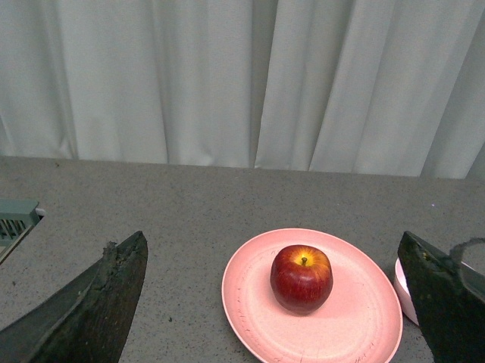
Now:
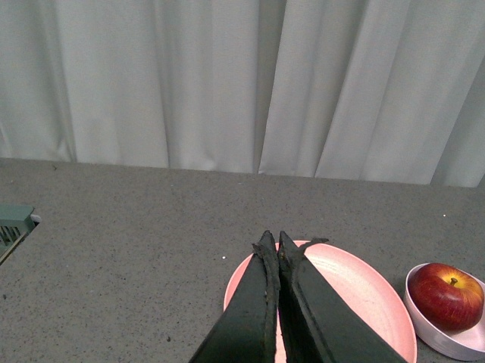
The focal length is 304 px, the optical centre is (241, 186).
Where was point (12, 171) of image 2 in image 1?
[16, 168]
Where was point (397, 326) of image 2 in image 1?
[385, 304]
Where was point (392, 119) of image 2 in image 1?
[381, 113]
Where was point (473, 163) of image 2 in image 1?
[460, 155]
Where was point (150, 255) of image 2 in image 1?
[151, 245]
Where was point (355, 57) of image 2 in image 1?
[344, 54]
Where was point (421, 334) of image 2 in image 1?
[408, 312]
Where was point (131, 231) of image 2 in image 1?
[132, 223]
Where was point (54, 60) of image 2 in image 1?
[56, 61]
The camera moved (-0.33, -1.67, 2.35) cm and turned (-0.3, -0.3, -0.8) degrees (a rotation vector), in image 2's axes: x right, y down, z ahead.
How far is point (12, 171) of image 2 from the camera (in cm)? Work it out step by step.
Match in image 1: (16, 168)
Lens distortion: small
Without the rotation = (16, 168) rotated by (0.3, 0.3, 0.8) degrees = (19, 163)
Shift in y = 163 − 171 = -8 px, too small to triangulate
Depth by eye ≈ 63.3 cm
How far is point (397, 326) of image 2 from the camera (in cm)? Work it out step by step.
Match in image 1: (385, 304)
Lens distortion: small
Without the rotation = (385, 304) rotated by (0.3, 0.3, 0.8) degrees = (385, 304)
Shift in y = 304 − 326 = -22 px
Pixels from centre = 304 − 186 = 118 px
Depth = (focal length × move down − pixels from centre × move ahead) ÷ shift = (304 × (-1.67) − 118 × 2.35) ÷ (-22) = (-507.68 − 277.3) ÷ (-22) = -784.98 ÷ (-22) = 35.7 cm
